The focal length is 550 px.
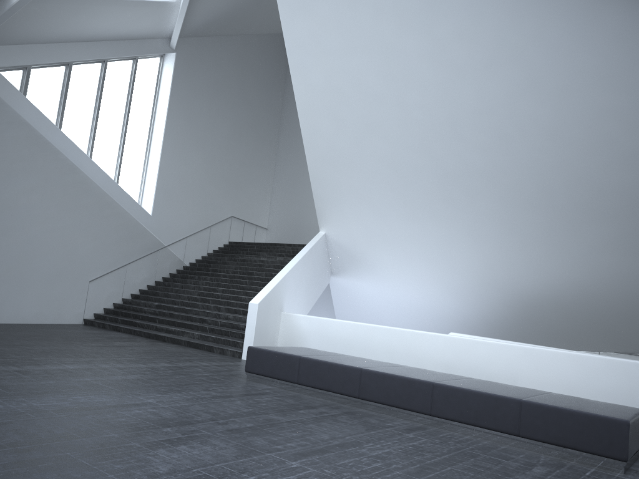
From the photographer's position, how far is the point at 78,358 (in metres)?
9.54

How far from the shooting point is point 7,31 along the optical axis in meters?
12.9

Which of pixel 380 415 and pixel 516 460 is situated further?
pixel 380 415

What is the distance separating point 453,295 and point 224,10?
12.6 metres

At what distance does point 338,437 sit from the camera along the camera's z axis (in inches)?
240

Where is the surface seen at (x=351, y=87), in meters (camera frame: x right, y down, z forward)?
(0.74, -3.51, 12.77)

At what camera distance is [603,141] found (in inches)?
380

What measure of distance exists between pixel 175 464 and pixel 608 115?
28.3ft

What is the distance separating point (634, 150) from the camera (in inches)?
371

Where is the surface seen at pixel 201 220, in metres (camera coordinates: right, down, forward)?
(-4.61, -0.75, 21.71)

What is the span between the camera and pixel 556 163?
417 inches

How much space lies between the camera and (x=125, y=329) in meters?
15.0

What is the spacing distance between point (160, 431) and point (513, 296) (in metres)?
10.8

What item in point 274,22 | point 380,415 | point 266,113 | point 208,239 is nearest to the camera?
point 380,415

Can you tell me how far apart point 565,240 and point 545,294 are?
2.03m

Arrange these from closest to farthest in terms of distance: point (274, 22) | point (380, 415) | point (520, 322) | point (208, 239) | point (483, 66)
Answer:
1. point (380, 415)
2. point (483, 66)
3. point (520, 322)
4. point (208, 239)
5. point (274, 22)

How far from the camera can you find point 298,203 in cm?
2594

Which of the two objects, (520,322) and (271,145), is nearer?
(520,322)

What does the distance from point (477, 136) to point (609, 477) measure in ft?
23.8

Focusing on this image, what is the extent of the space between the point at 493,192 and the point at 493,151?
1098 millimetres

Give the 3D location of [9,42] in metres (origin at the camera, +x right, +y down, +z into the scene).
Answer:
(-7.54, -4.78, 13.44)

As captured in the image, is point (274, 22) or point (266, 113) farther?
point (266, 113)

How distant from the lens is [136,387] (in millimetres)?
7638
